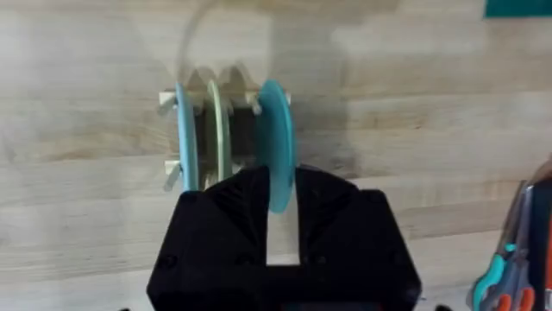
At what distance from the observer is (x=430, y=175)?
0.39 meters

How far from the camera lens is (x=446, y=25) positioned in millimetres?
333

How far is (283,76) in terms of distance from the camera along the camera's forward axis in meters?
0.33

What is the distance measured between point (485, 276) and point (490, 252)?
3.7cm

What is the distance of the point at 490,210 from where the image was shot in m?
0.41

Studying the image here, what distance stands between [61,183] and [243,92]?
0.21m

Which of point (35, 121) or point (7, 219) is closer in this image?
point (35, 121)

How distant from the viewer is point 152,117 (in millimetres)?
318

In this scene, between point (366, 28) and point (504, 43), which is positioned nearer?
point (366, 28)

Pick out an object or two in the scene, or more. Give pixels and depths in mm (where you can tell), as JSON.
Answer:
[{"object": "pale blue plate", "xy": [187, 139], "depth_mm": 226}, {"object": "dish rack", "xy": [173, 164], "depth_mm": 322}, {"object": "cream plate", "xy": [220, 130], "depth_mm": 231}, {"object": "teal plate", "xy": [276, 130]}]

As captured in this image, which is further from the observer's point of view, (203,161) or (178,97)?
(203,161)

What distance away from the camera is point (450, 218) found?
16.06 inches

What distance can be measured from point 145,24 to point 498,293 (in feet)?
1.78

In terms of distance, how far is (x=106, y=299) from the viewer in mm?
368

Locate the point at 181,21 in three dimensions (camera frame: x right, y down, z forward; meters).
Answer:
(-0.092, -0.122, 0.295)

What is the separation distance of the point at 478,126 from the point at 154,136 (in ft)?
1.21

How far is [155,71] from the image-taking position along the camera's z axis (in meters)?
0.30

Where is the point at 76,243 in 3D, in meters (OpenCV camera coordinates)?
(-0.222, 0.101, 0.344)
